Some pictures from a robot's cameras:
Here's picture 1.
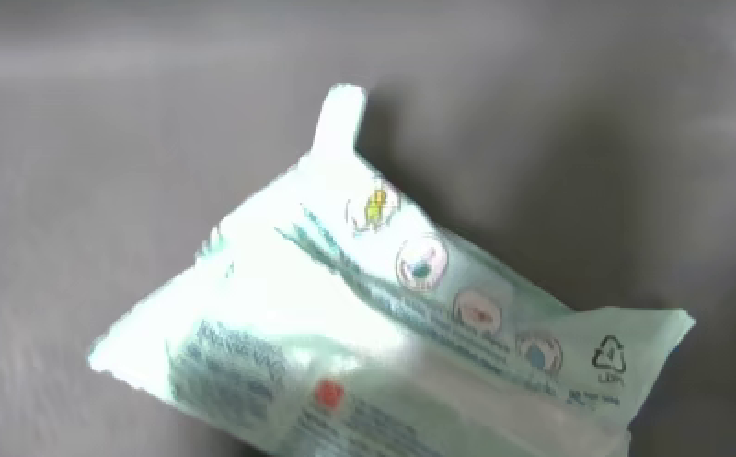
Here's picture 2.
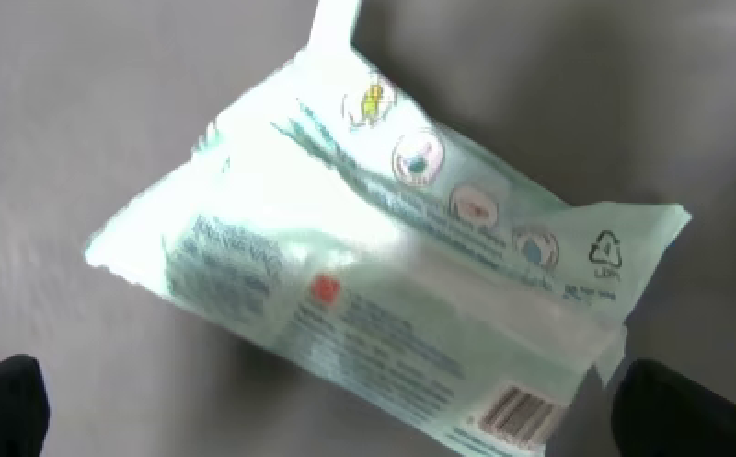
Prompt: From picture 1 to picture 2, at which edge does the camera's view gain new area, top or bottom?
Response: Bottom

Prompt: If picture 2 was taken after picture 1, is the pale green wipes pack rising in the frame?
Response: Yes

